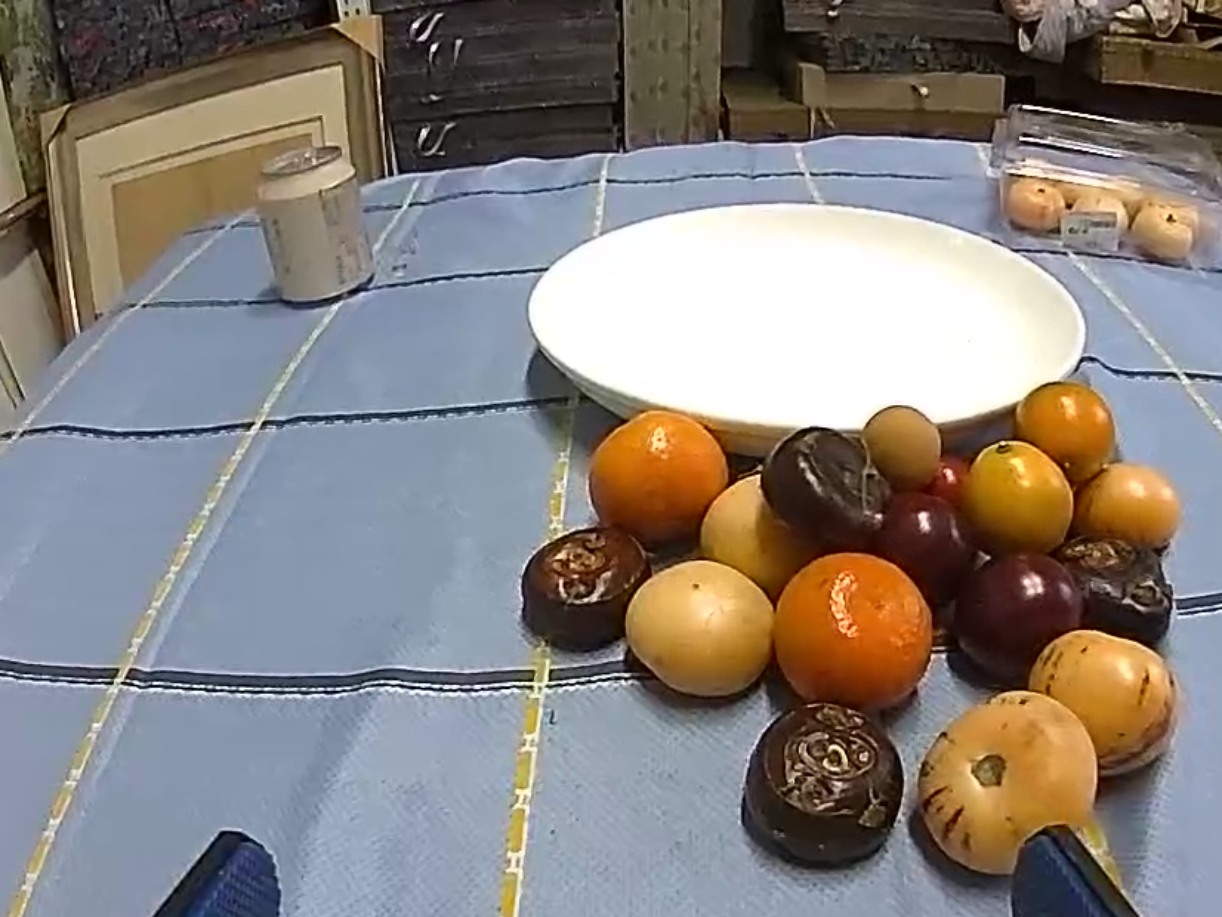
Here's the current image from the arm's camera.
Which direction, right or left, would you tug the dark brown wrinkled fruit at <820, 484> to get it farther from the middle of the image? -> Right.
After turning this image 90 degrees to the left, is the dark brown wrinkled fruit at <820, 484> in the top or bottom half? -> Top.
